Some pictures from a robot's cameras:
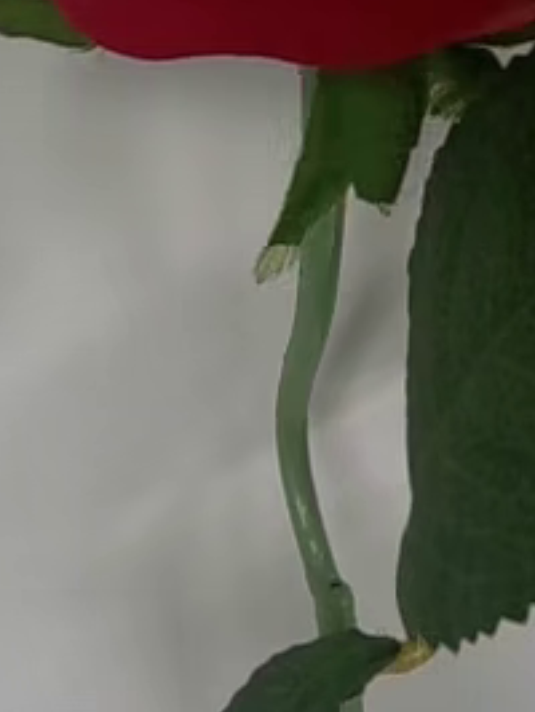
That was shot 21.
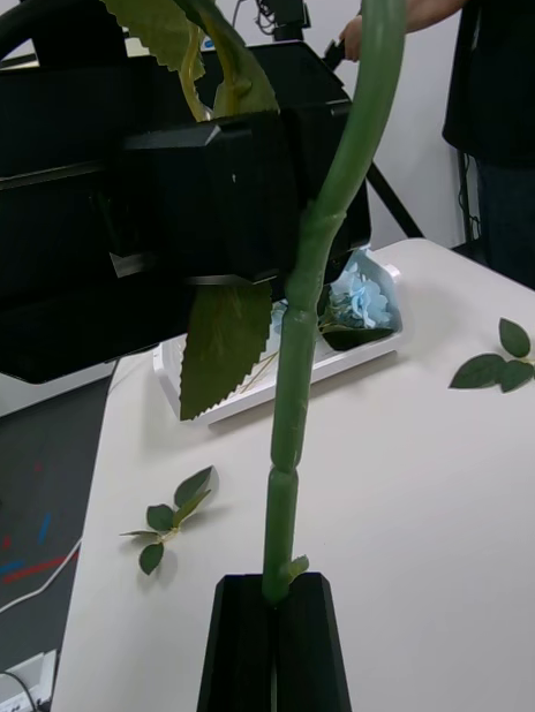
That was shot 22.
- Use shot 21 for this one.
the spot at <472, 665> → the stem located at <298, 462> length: 5.1 cm.
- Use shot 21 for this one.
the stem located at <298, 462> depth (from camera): 16.0 cm.
